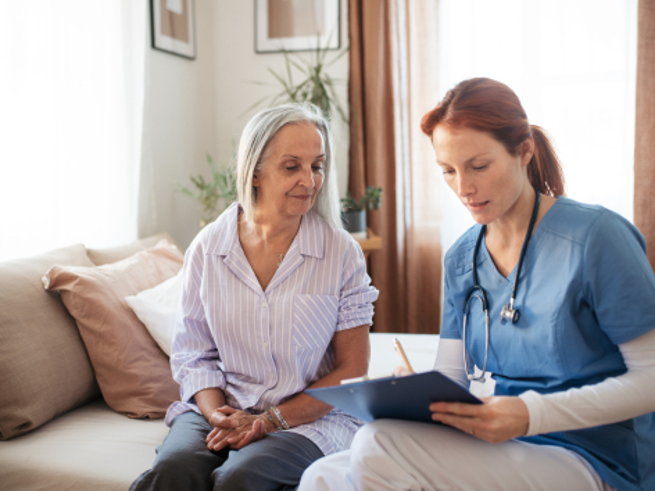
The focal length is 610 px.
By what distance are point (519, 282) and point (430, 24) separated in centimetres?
231

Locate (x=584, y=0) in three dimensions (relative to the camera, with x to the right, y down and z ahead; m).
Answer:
(1.24, -1.18, 2.97)

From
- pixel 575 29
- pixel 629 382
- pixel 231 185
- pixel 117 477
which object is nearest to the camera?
pixel 629 382

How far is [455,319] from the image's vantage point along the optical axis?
1.34 m

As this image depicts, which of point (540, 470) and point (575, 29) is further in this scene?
point (575, 29)

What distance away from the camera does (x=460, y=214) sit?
127 inches

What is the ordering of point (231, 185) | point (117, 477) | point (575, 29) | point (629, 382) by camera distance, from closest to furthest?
1. point (629, 382)
2. point (117, 477)
3. point (231, 185)
4. point (575, 29)

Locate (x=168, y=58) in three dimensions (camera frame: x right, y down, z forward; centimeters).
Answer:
(-78, -92, 297)

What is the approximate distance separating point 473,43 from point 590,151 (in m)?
0.79

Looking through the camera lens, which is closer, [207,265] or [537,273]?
[537,273]

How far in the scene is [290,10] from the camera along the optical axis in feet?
11.0

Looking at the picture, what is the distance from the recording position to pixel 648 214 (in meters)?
2.98

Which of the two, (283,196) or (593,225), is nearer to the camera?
(593,225)

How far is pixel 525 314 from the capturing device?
1.16 m

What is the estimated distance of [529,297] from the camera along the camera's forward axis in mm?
1152

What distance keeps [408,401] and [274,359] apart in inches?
20.7

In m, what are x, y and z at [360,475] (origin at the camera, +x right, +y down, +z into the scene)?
(0.05, 0.38, 1.03)

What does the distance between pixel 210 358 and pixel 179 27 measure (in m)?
2.08

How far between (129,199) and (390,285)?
1.52 metres

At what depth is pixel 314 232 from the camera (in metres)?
1.56

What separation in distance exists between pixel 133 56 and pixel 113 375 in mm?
1476

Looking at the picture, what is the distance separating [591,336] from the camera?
1.08m

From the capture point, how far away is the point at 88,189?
7.52 ft
